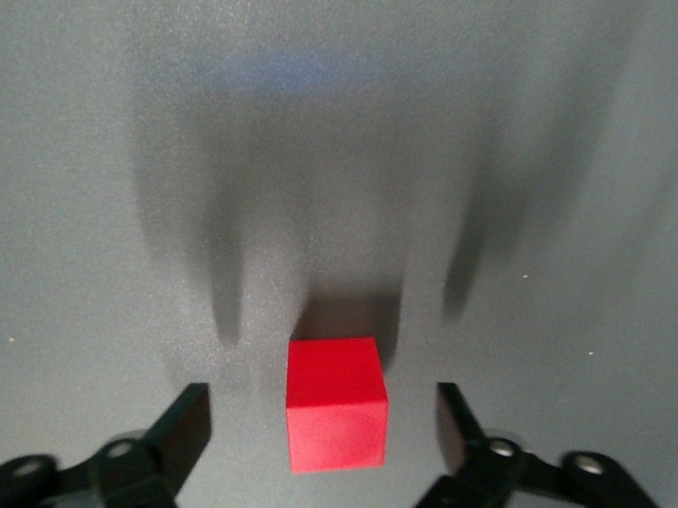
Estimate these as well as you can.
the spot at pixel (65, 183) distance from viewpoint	130 mm
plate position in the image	Not found
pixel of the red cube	(334, 403)
